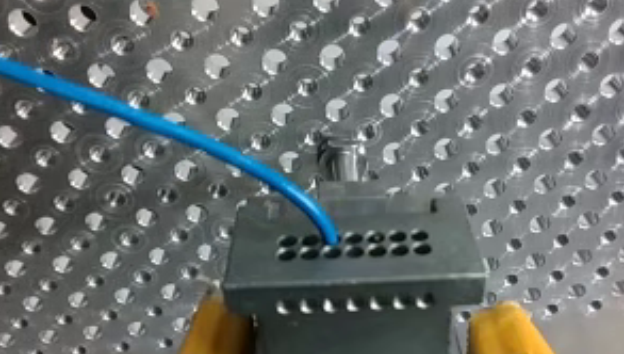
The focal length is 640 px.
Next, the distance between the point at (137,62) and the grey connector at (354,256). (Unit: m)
approximately 0.141m
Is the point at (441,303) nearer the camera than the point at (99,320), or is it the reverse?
the point at (441,303)
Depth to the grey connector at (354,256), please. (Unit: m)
approximately 0.116m
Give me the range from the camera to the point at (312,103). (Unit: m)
approximately 0.235m
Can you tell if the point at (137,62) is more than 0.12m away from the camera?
yes
